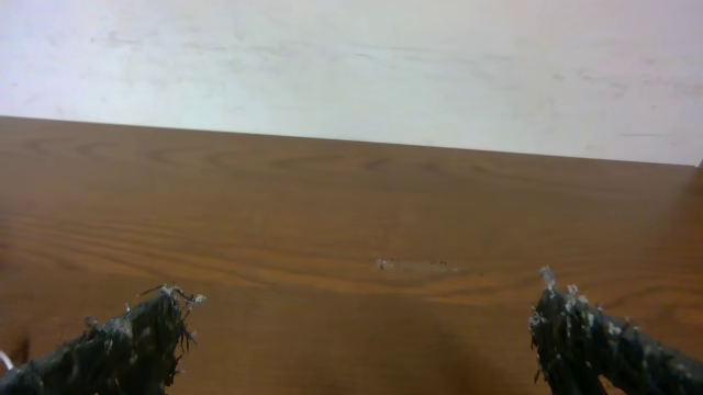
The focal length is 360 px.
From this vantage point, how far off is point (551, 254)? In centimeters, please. 38.4
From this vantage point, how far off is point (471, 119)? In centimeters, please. 58.4
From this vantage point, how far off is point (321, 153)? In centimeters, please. 57.4
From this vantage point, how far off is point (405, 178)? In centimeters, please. 51.6
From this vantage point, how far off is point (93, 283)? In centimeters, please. 31.8
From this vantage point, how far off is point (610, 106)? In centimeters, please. 56.0
